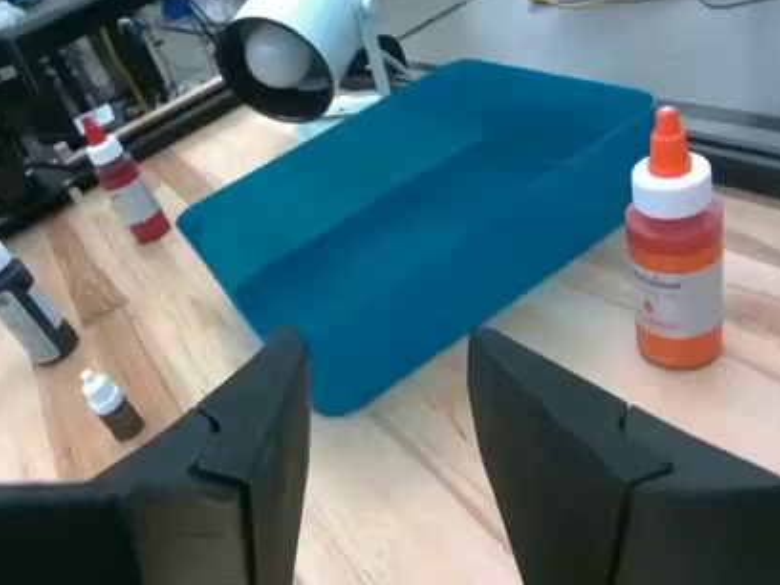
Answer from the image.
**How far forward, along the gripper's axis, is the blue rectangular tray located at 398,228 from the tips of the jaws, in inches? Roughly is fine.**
Around 13 inches to go.

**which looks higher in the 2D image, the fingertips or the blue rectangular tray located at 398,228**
The blue rectangular tray located at 398,228 is higher in the 2D image.

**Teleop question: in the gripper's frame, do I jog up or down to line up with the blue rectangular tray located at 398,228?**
It's down in the gripper's frame.

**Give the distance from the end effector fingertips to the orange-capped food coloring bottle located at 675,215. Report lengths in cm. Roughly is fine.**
I'd put it at 17 centimeters.

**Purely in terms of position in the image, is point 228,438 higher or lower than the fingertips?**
Point 228,438 is lower in the image.

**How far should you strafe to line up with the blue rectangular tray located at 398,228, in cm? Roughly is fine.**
Just about 4 centimeters right.

